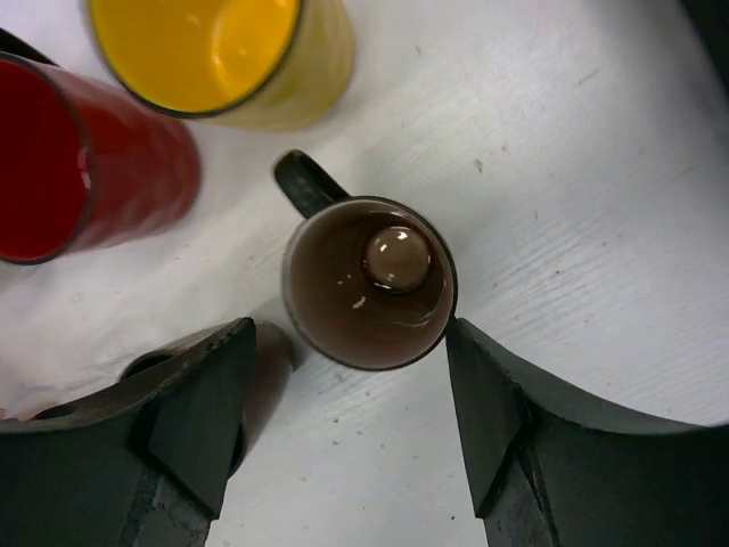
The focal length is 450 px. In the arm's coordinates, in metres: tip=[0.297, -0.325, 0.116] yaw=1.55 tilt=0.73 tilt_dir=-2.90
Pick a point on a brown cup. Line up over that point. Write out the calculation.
Brown cup: at (370, 287)
Going straight down, the gripper lands at: (387, 306)
Offset right in the image ≈ -0.013 m
Offset up in the image ≈ 0.006 m
Image right, in the arm's axes = (cos(yaw), sin(yaw)) = (cos(1.55), sin(1.55)) = (0.021, 1.000)
Image up, in the arm's axes = (-sin(yaw), cos(yaw)) = (-1.000, 0.021)
Move = offset right · image right + offset up · image up = -0.013 · (0.021, 1.000) + 0.006 · (-1.000, 0.021) = (-0.006, -0.013) m
New position = tip + move = (0.297, -0.325) + (-0.006, -0.013) = (0.291, -0.338) m
Length of the move = √((-0.006)² + (-0.013)²) = 0.014 m
Lined up before the move (within 0.02 m)? 0.014 < 0.02, so yes
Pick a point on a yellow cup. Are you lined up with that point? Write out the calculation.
Yellow cup: at (190, 40)
Going straight down, the gripper lands at: (387, 306)
Offset right in the image ≈ -0.098 m
Offset up in the image ≈ 0.128 m
Image right, in the arm's axes = (cos(yaw), sin(yaw)) = (cos(1.55), sin(1.55)) = (0.021, 1.000)
Image up, in the arm's axes = (-sin(yaw), cos(yaw)) = (-1.000, 0.021)
Move = offset right · image right + offset up · image up = -0.098 · (0.021, 1.000) + 0.128 · (-1.000, 0.021) = (-0.130, -0.095) m
New position = tip + move = (0.297, -0.325) + (-0.130, -0.095) = (0.167, -0.420) m
Length of the move = √((-0.130)² + (-0.095)²) = 0.161 m
Lined up (within 0.02 m)? 0.161 ≥ 0.02, so no
